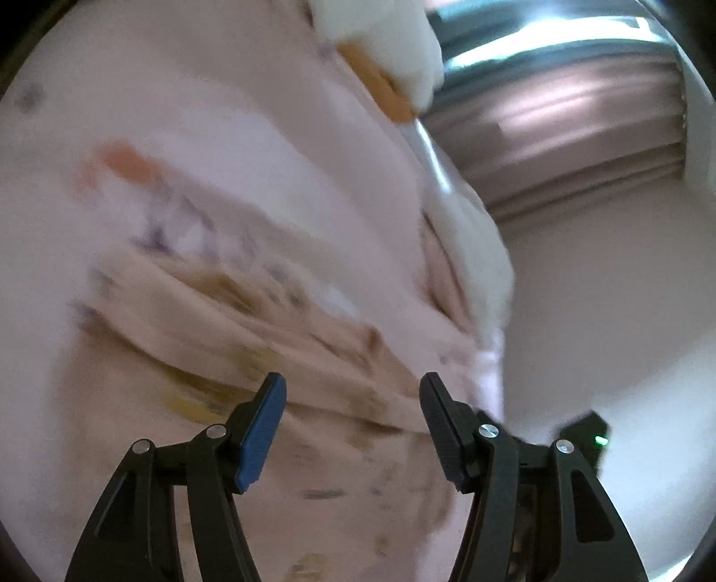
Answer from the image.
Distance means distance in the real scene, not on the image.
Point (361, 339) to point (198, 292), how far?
Approx. 16.0 cm
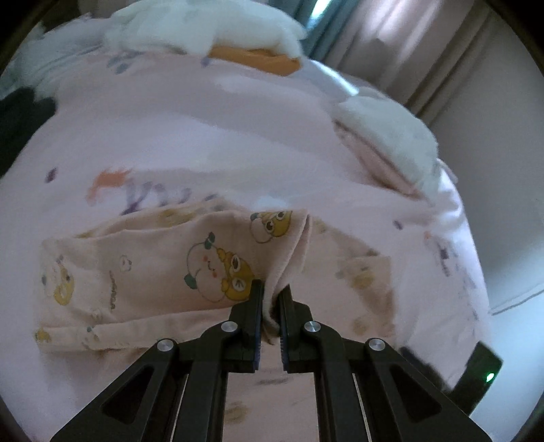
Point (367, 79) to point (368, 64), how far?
Approx. 9.9 cm
